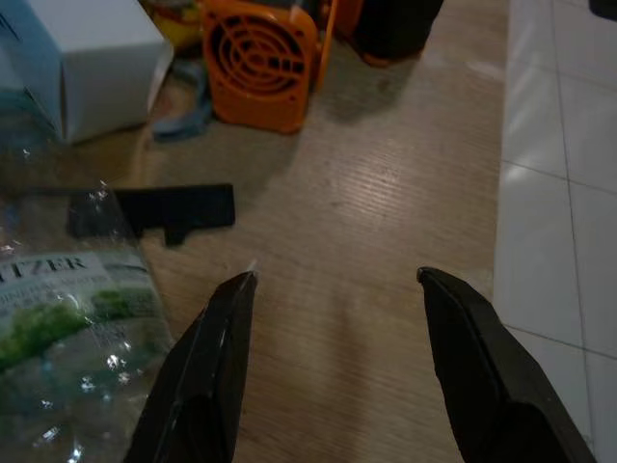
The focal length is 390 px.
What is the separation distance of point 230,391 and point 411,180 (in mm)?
175

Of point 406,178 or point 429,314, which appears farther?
point 406,178

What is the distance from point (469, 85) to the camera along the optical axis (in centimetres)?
27.2

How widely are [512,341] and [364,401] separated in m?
0.105

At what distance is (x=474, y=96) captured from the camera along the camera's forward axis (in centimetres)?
26.6

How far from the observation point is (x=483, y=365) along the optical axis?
0.071 meters

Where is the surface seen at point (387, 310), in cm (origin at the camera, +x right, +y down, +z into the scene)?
(3.7, 4.0, 18.5)

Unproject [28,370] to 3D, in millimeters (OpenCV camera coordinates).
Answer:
(-86, 45, 121)

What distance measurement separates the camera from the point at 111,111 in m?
0.193

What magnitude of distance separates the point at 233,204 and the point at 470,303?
138 mm

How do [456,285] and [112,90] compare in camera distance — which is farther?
[112,90]

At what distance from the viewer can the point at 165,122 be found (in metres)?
0.216

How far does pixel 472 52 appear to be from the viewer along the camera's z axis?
29.1cm

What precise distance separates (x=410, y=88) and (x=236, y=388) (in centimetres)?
23.3

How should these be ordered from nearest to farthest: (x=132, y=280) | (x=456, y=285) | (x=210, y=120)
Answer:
(x=456, y=285) → (x=132, y=280) → (x=210, y=120)

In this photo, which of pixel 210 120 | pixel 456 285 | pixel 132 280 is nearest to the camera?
pixel 456 285

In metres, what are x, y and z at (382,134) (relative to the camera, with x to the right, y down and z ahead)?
(0.045, -0.055, 0.238)

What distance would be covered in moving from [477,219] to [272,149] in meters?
0.121

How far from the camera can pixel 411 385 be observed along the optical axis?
170 mm

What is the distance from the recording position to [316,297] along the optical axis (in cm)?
18.4

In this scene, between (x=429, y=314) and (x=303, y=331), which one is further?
(x=303, y=331)

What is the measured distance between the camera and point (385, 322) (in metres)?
0.182

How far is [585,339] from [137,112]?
1.062m
